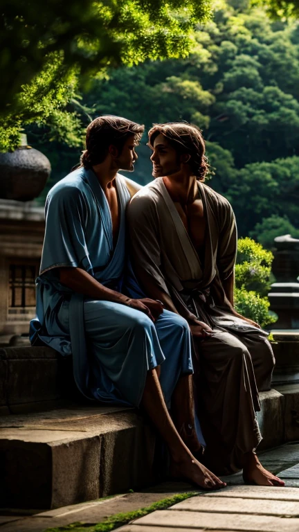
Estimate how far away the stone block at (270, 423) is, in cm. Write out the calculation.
Edge pixels: (270, 389), (270, 448)
Actual size ≈ 37.5 cm
Apparent size = 448 - 389 = 59 px
Focal length ≈ 970 px
Distance from the camera = focal length · actual size / apparent size = 970 · 37.5 / 59 = 616.5 cm
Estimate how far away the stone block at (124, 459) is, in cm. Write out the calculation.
Edge pixels: (129, 413), (126, 491)
Actual size ≈ 36.7 cm
Apparent size = √((129 - 126)² + (491 - 413)²) = 78 px
Distance from the camera = focal length · actual size / apparent size = 970 · 36.7 / 78 = 456.4 cm
